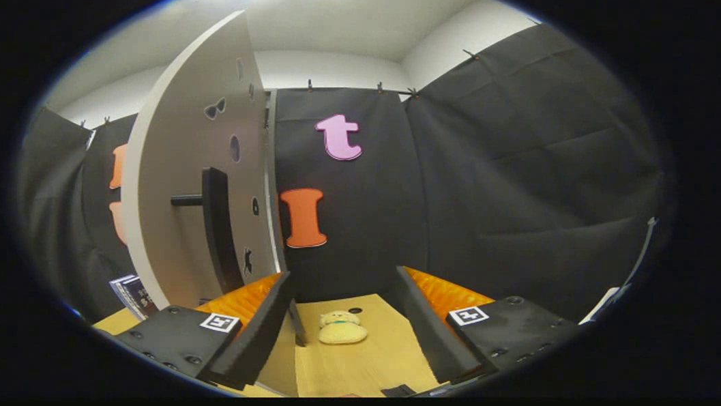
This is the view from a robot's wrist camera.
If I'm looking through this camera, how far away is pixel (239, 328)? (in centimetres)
6.7 cm.

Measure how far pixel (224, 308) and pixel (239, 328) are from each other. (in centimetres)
2.1 cm.

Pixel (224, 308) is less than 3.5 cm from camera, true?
No.

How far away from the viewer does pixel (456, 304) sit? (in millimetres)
91 mm.

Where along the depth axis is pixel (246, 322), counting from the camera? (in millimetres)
74 mm.

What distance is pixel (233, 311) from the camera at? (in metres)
0.080 m.

